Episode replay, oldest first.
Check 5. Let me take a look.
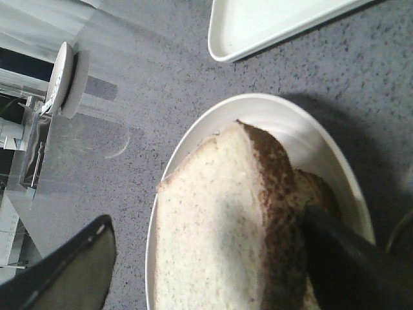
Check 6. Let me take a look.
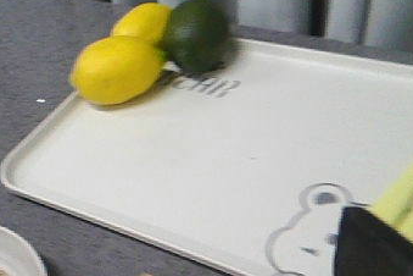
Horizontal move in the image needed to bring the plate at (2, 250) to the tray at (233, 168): right.
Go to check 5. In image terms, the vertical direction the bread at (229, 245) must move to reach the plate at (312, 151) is up.
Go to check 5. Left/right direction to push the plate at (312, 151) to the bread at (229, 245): left.
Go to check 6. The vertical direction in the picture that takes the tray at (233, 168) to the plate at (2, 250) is down.
